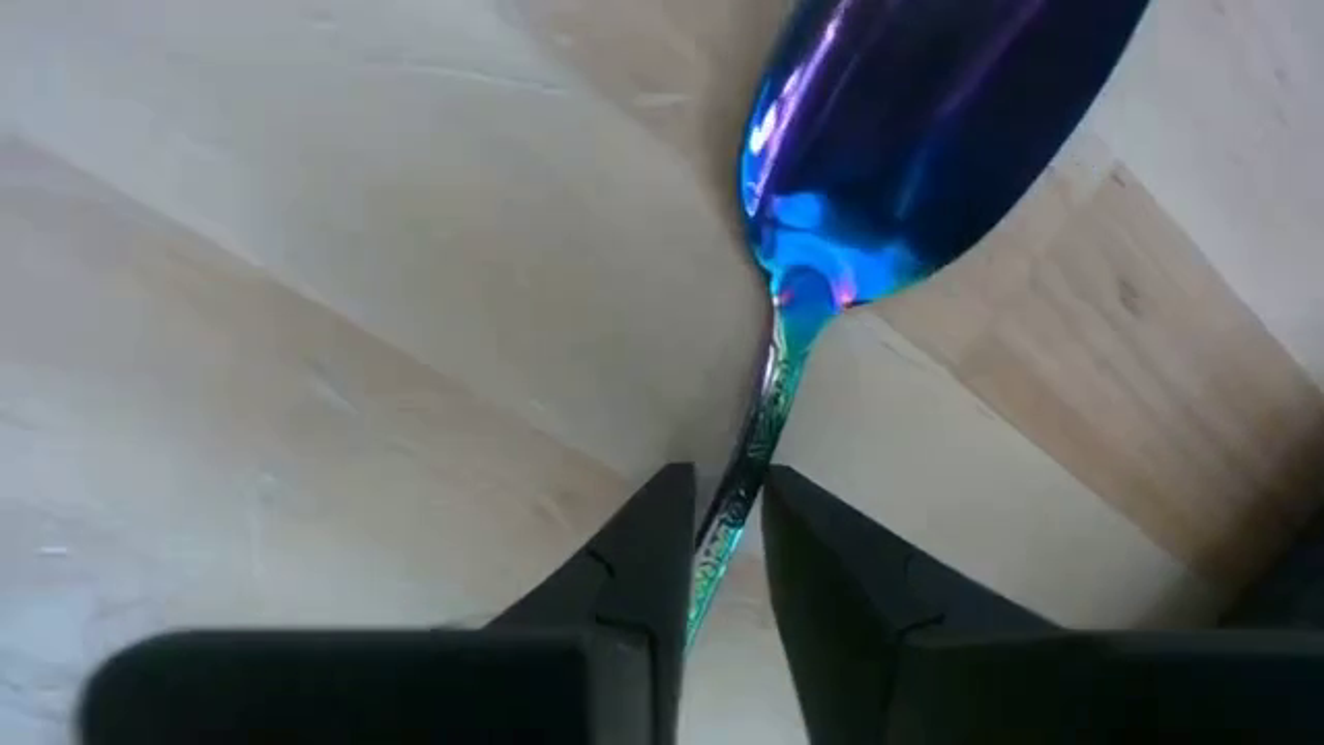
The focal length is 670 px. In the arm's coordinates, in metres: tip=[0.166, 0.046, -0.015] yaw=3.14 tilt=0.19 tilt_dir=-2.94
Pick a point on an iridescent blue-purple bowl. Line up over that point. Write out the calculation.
Iridescent blue-purple bowl: pixel (934, 125)
Spot straight below the gripper: (729, 491)
Offset right in the image ≈ 0.027 m
Offset up in the image ≈ 0.056 m
Image right, in the arm's axes = (cos(yaw), sin(yaw)) = (cos(3.14), sin(3.14)) = (-1.000, 0.002)
Image up, in the arm's axes = (-sin(yaw), cos(yaw)) = (-0.002, -1.000)
Move = offset right · image right + offset up · image up = 0.027 · (-1.000, 0.002) + 0.056 · (-0.002, -1.000) = (-0.027, -0.056) m
Target = tip + move = (0.166, 0.046) + (-0.027, -0.056) = (0.139, -0.010) m
Length of the move = √((-0.027)² + (-0.056)²) = 0.062 m
Lined up already (within 0.02 m)? 0.062 ≥ 0.02, so no
